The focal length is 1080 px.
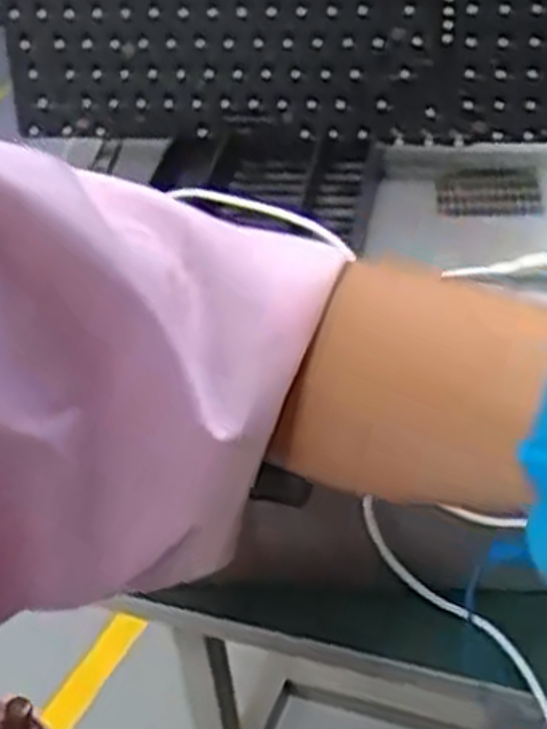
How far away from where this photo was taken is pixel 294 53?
2.261 ft

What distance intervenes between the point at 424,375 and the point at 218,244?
0.226ft

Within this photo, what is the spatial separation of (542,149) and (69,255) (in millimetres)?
469

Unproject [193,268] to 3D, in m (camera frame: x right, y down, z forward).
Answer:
(-0.022, -0.026, 0.298)

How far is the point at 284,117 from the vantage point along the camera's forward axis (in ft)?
2.326

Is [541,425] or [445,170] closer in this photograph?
[541,425]

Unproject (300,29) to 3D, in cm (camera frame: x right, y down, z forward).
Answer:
(1.7, -20.8, 67.6)

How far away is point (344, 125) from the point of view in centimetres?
70.4

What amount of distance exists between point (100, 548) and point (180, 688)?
0.623 meters

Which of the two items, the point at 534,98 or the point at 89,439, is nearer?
the point at 89,439

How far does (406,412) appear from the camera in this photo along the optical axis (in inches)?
11.47

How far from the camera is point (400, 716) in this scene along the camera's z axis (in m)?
0.982

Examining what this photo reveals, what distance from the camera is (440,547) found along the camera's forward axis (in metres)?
0.664

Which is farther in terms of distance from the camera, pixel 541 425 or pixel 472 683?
pixel 472 683

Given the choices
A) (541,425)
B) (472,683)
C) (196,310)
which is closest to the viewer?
(541,425)

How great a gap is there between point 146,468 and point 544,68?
0.475m

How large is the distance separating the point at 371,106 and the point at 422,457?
1.445 ft

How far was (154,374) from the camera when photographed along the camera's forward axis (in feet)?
0.883

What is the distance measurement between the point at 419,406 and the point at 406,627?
38.1 cm

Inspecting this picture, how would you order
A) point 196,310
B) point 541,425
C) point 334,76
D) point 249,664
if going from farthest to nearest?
1. point 249,664
2. point 334,76
3. point 196,310
4. point 541,425

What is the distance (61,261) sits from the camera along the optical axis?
26.2 cm

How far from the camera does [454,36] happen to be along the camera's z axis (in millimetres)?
670

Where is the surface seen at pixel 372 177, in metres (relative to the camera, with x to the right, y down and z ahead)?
(0.066, -0.124, 0.717)
